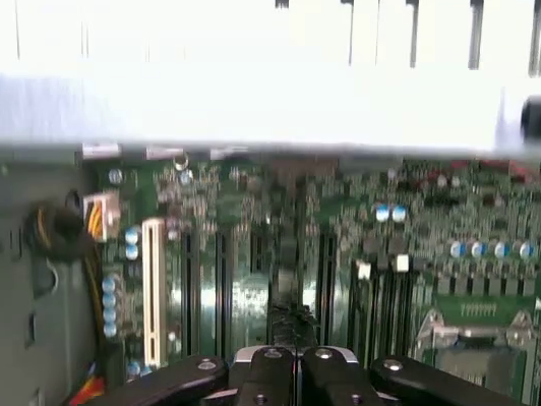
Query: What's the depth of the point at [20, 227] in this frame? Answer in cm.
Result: 17.6 cm
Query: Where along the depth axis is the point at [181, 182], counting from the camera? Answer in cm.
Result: 23.5 cm
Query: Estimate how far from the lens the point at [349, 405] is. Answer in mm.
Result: 83 mm
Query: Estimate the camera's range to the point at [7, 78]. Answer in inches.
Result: 3.2 in
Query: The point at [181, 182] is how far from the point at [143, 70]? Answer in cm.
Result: 15.6 cm
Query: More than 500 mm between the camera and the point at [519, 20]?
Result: no
